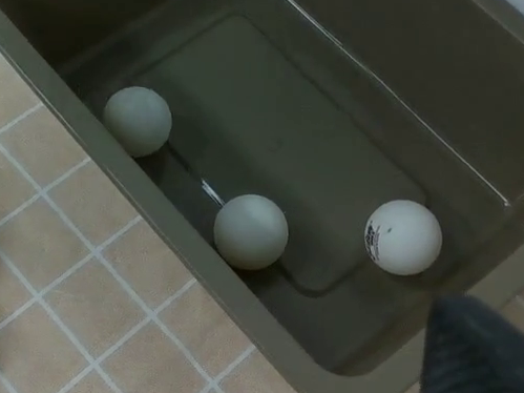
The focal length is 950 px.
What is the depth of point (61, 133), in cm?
55.8
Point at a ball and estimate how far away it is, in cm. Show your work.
Location: (404, 239)
Edges: (364, 237), (441, 237)
Size in pixels = 441 − 364 = 77 px
Real size ≈ 3.9 cm
Depth = focal length × real size ÷ size in pixels = 950 × 3.9 ÷ 77 = 48.1 cm
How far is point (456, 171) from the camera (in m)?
0.555
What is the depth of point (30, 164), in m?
0.547
